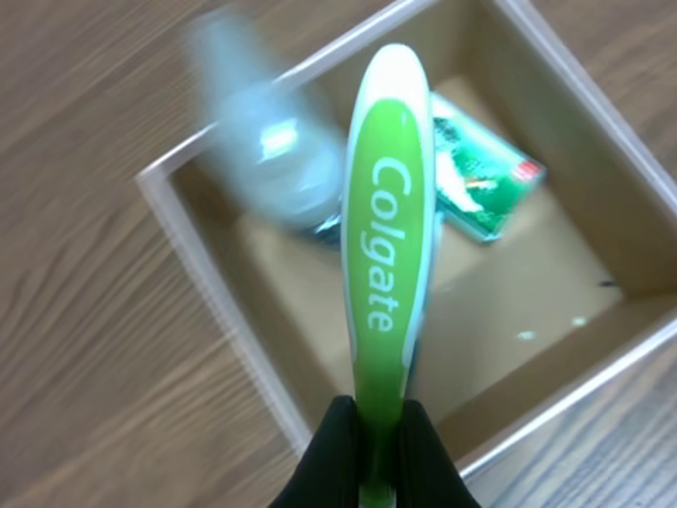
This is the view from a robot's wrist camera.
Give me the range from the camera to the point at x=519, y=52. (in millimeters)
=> The depth is 212 mm.
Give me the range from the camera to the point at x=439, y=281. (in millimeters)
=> The depth is 287 mm.
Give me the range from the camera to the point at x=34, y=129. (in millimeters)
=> The depth is 360 mm.
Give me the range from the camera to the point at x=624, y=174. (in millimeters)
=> The depth is 194 mm.
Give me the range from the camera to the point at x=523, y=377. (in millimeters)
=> The depth is 264 mm.
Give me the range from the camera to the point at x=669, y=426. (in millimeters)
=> The depth is 250 mm.
